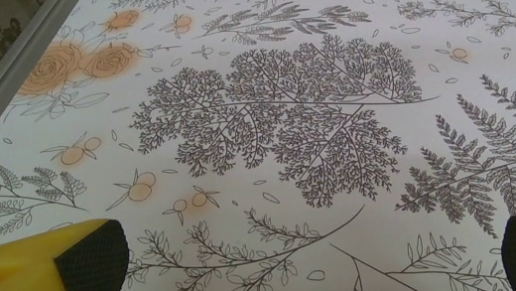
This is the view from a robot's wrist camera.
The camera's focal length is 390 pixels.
Prompt: If the hand keeps moving straight where it points, how far until the fingertips are level with the sheet at x=313, y=81 in cm? Answer in JSON.
Response: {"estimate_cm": 13}

